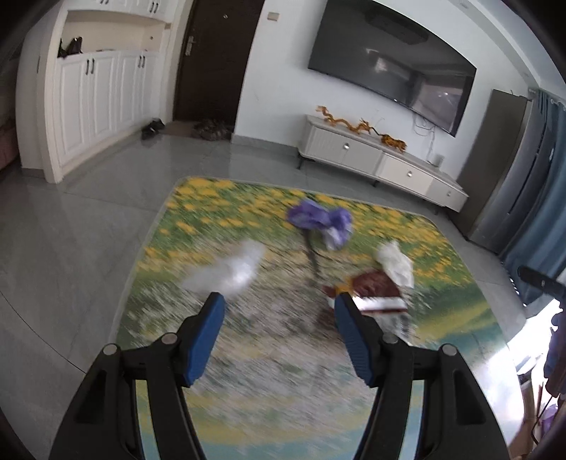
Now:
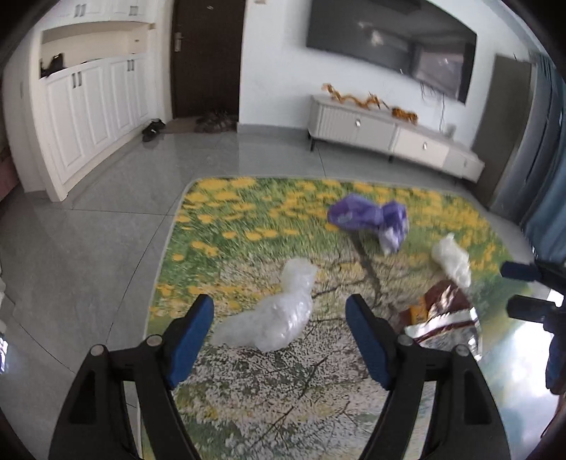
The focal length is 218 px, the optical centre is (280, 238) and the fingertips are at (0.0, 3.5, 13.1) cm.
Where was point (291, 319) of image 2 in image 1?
[237, 276]
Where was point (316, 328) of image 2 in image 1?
[259, 292]
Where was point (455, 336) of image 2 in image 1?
[385, 320]
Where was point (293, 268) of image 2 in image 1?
[247, 244]
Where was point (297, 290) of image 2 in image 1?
[245, 256]
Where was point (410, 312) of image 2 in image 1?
[335, 290]
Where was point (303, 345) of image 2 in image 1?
[247, 302]
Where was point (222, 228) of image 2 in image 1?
[201, 215]
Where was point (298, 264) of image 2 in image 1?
[252, 242]
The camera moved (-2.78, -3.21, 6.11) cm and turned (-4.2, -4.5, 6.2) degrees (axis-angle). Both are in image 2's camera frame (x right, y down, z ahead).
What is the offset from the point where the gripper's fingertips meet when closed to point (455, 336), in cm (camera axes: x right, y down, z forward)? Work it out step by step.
In image 1: (385, 320)
Lens distortion: too large to triangulate
Depth ≈ 14.5 cm
Right of the camera ≈ 17.3 cm
Down from the camera ≈ 9.7 cm
Offset = (right, down, depth) − fingertips = (17.3, 9.7, 14.5) − (0.0, 3.5, 13.1) = (17.3, 6.2, 1.4) cm
Between the fingers? no
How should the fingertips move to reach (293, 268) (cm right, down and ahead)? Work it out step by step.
In image 1: (247, 244)
Lens distortion: small
Corrected for the turn = (247, 244) rotated by (4.2, 4.5, -6.2) degrees = (264, 231)
Disparity in y = 231 − 268 = -37 px
Pixels from centre = 231 − 238 = -7 px
Depth = (focal length × move down − pixels from centre × move ahead) ÷ disparity = (218 × (-3.21) − (-7) × 6.11) ÷ (-37) = (-699.78 − (-42.77)) ÷ (-37) = -657.01 ÷ (-37) = 17.8 cm
Right of the camera = (x − centre x) × depth ÷ focal length = (293 − 280) × 17.8 ÷ 218 = 1.1 cm
Down from the camera = (y − centre y) × depth ÷ focal length = (268 − 238) × 17.8 ÷ 218 = 2.4 cm
Offset = (right, down, depth) − fingertips = (1.1, 2.4, 17.8) − (0.0, 3.5, 13.1) = (1.1, -1.1, 4.7) cm
Between the fingers? no
